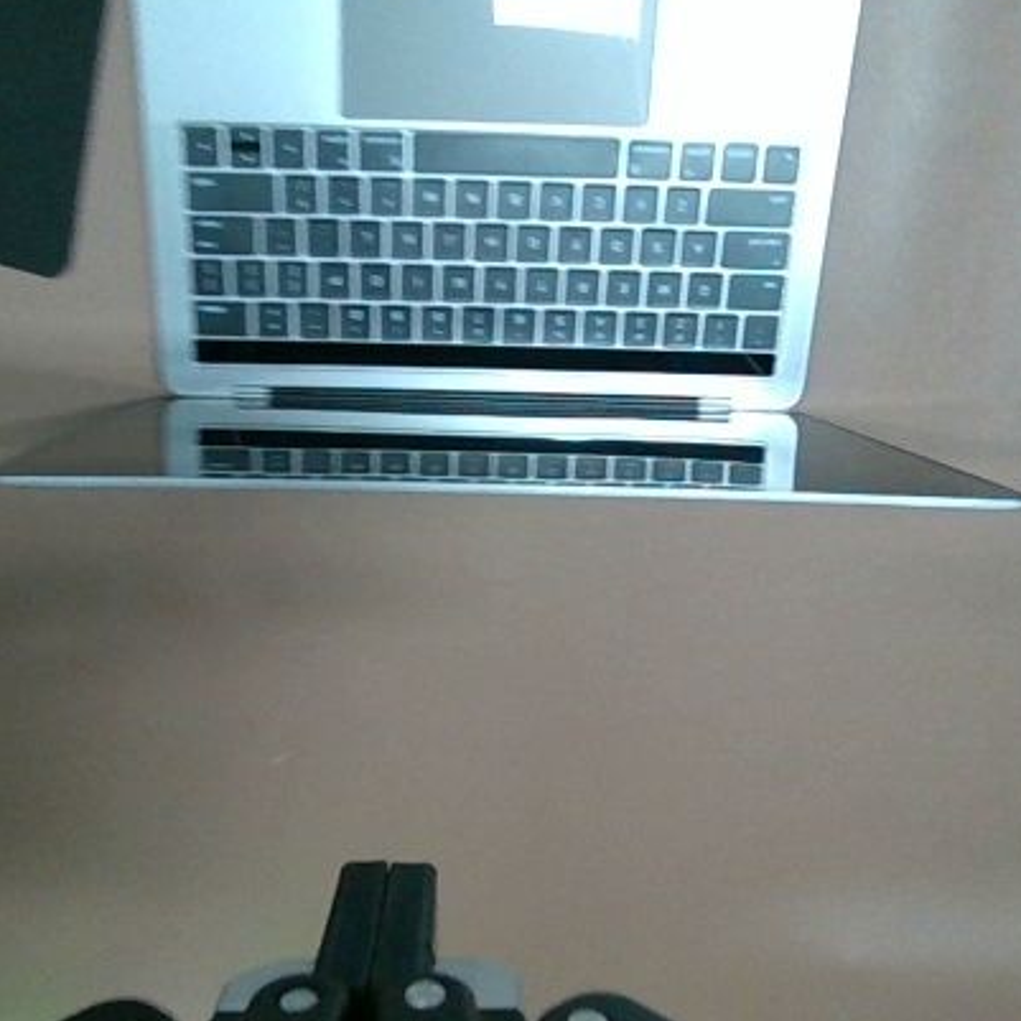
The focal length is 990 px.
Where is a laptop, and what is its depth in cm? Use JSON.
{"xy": [490, 182], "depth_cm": 43.3}
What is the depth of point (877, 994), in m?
0.60
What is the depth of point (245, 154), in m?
0.43
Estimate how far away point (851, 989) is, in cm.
60.3
